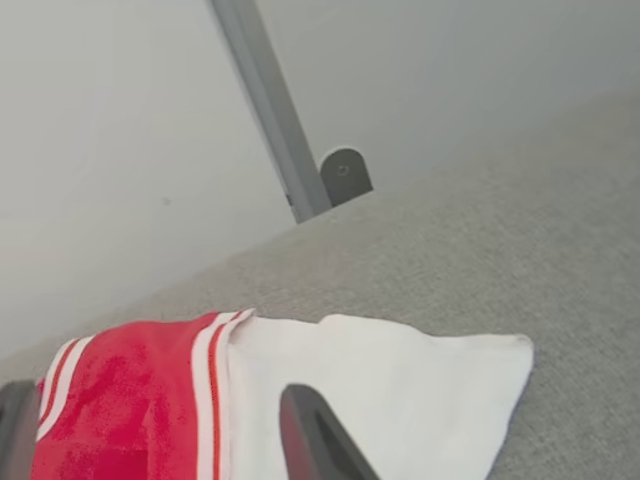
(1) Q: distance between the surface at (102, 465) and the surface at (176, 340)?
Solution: 2.6 inches
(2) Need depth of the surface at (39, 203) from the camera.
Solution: 20.2 inches
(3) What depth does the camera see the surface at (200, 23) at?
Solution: 19.0 inches
